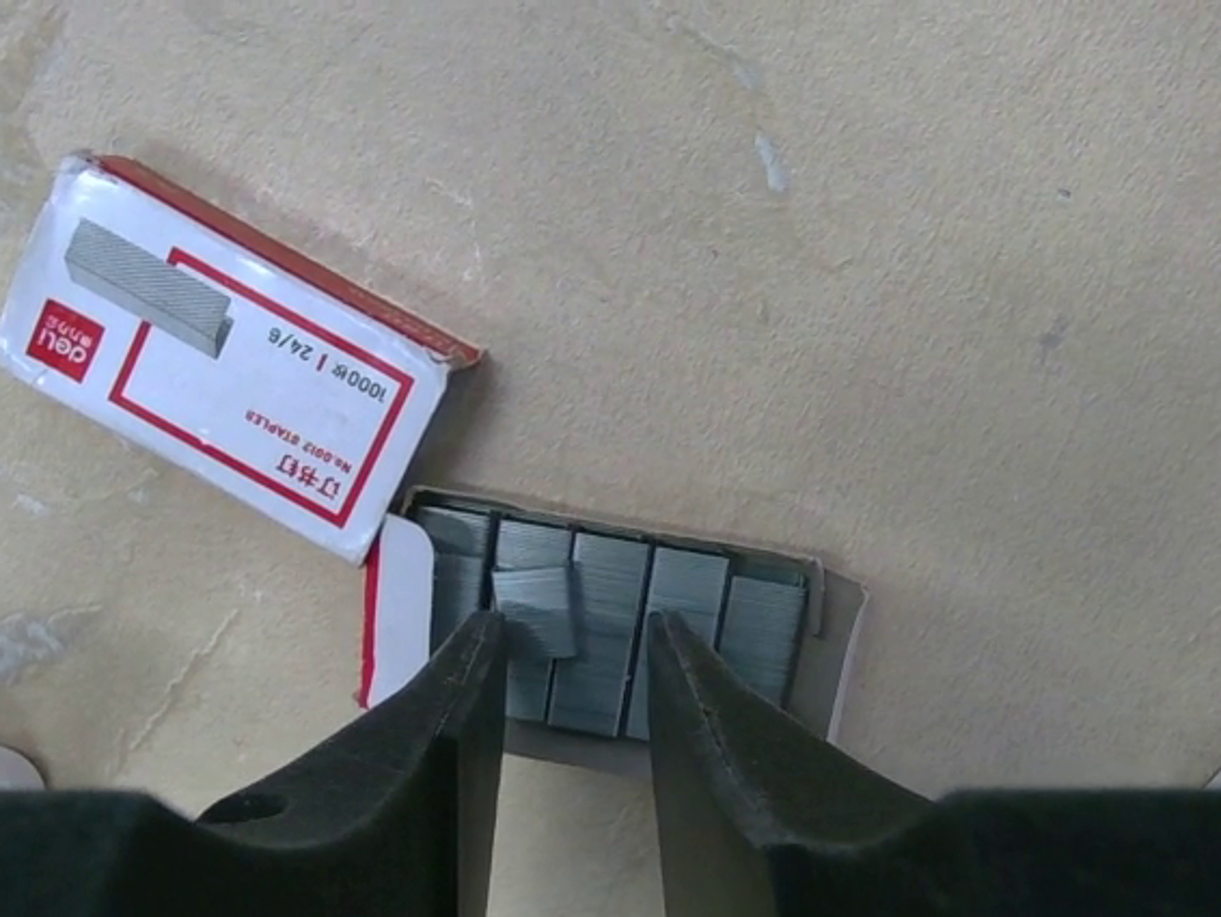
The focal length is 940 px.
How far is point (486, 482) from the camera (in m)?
0.16
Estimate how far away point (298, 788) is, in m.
0.08
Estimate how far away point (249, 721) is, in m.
0.17
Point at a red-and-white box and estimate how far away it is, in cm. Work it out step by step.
Location: (290, 415)
Endpoints: (28, 243), (412, 455)
Size in the image = sqrt((412 - 28)^2 + (455 - 243)^2) = 439 px
True size: about 6.8 cm
Distance = focal length * true size / size in the image = 940 * 6.8 / 439 = 14.6 cm
